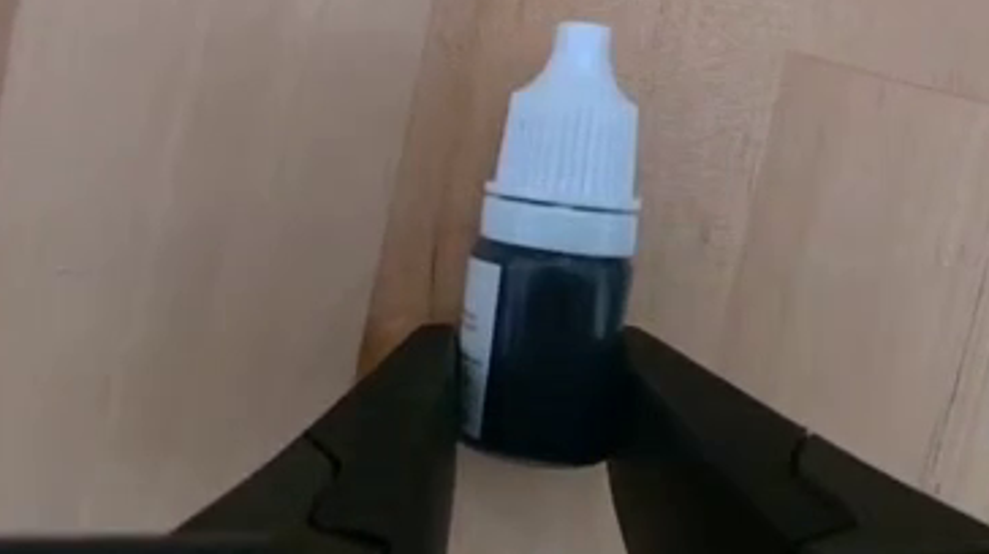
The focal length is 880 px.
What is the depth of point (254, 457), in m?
0.102
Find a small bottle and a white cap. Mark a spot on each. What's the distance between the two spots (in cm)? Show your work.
Small bottle: at (547, 267), depth ≈ 9.1 cm
White cap: at (561, 194), depth ≈ 9.1 cm
Difference in the image plane ≈ 0.8 cm
Depth difference = 9.1 - 9.1 = 0.0 cm
Distance = sqrt(difference in the image plane^2 + depth difference^2) = sqrt(0.8^2 + 0.0^2) = 0.8 cm
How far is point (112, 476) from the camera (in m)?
0.100
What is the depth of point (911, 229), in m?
0.112
